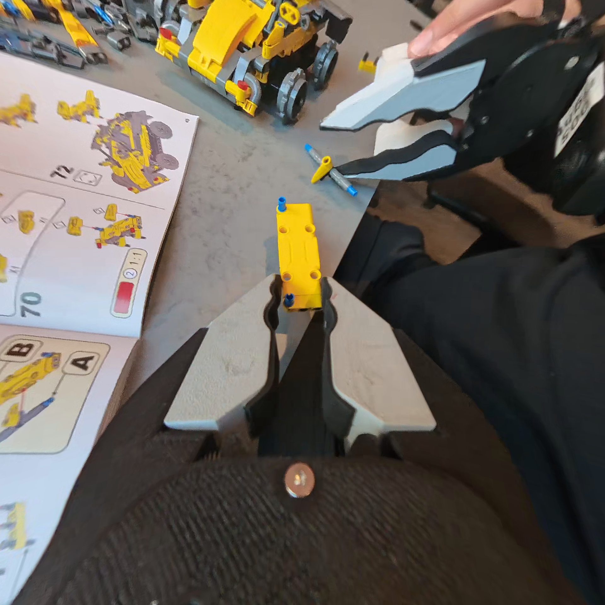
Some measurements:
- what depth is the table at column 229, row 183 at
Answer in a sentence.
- It's roughly 193 millimeters from the lens.
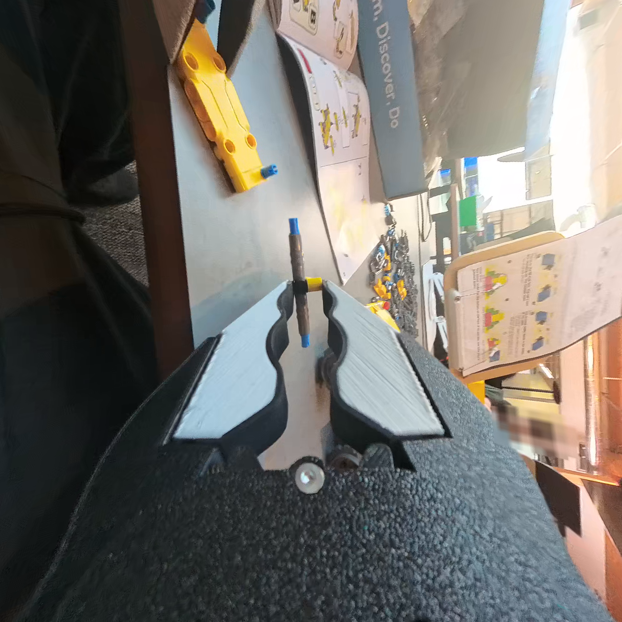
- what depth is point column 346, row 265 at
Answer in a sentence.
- It's roughly 252 millimeters from the lens.
